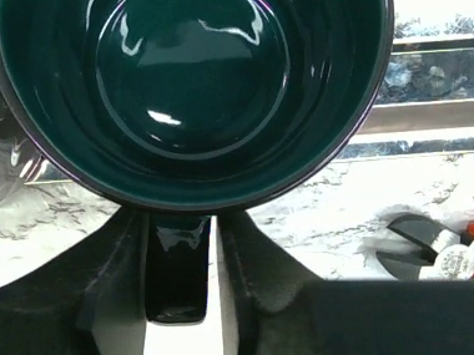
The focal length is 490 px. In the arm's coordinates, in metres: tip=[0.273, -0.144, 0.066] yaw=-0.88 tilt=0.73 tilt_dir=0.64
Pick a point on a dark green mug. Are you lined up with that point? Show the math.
Dark green mug: pixel (188, 20)
Going straight down, the gripper lands at: (185, 199)
Offset right in the picture ≈ 0.002 m
Offset up in the picture ≈ 0.054 m
Picture right, in the arm's axes = (cos(yaw), sin(yaw)) = (cos(-0.88), sin(-0.88)) = (0.637, -0.771)
Picture up, in the arm's axes = (-sin(yaw), cos(yaw)) = (0.771, 0.637)
Move = offset right · picture right + offset up · picture up = 0.002 · (0.637, -0.771) + 0.054 · (0.771, 0.637) = (0.043, 0.033) m
Goal = tip + move = (0.273, -0.144) + (0.043, 0.033) = (0.316, -0.111) m
Length of the move = √(0.043² + 0.033²) = 0.054 m
Lined up (within 0.02 m)? 0.054 ≥ 0.02, so no
